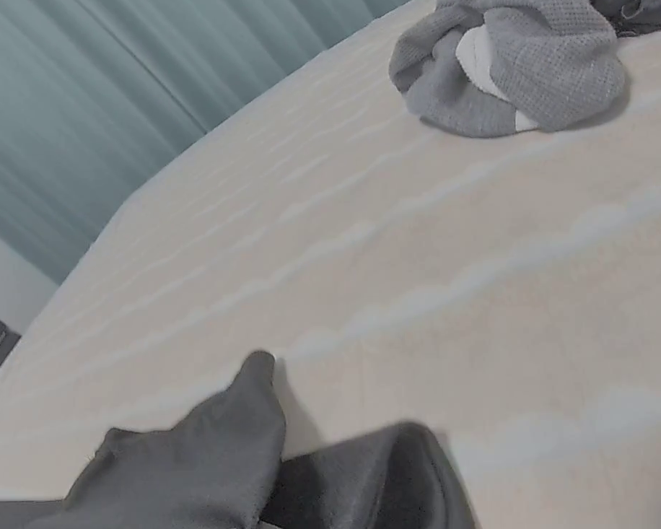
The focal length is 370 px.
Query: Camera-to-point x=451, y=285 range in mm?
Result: 170 mm.
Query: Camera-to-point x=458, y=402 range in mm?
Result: 127 mm.
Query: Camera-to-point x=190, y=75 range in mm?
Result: 1359 mm.
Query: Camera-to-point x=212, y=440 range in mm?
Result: 146 mm.
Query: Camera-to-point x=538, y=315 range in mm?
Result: 137 mm.
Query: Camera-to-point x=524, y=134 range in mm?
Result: 226 mm.
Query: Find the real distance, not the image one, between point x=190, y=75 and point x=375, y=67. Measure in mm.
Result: 1107 mm.
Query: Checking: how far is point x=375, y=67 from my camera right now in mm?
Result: 546 mm.
